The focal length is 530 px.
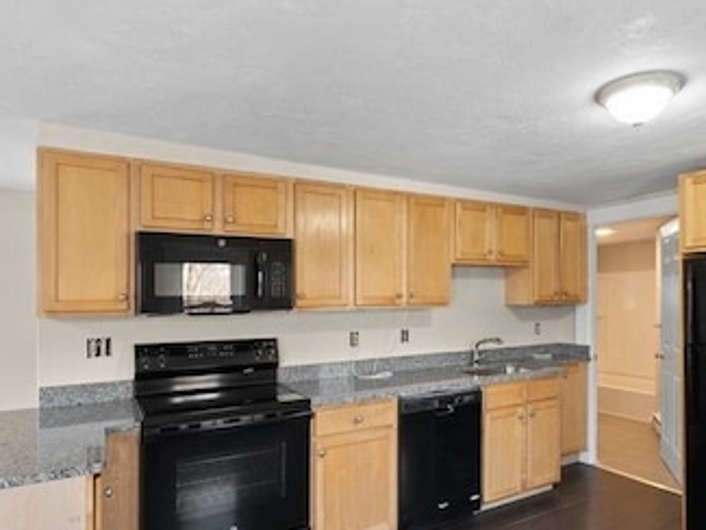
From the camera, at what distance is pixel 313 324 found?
3.70 metres

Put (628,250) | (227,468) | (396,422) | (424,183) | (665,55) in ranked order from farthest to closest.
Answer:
(628,250)
(424,183)
(396,422)
(227,468)
(665,55)

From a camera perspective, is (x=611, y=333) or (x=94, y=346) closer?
(x=94, y=346)

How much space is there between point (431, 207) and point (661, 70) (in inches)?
78.4

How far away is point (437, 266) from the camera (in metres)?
3.83

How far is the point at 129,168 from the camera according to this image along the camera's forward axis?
9.89ft

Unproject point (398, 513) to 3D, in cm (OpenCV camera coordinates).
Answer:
(30, 156, 317)

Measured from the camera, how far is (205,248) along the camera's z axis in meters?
3.08

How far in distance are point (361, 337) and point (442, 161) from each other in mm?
1362

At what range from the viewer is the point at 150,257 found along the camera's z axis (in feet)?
9.66

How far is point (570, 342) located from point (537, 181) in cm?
173

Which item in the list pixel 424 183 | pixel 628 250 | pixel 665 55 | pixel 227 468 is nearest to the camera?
pixel 665 55

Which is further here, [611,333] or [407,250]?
[611,333]

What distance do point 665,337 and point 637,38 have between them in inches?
141

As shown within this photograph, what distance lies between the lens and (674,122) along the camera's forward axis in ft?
8.29

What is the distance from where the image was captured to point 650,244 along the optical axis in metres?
6.12

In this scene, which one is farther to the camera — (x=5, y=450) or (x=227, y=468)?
(x=227, y=468)

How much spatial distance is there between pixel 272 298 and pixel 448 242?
141cm

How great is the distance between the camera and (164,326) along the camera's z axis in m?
3.27

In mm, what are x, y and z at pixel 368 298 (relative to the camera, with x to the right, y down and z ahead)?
(132, 243, 3572)

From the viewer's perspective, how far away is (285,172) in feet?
11.3

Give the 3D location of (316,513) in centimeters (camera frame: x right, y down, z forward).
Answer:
(-19, 141, 292)

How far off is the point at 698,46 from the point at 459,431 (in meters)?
2.53
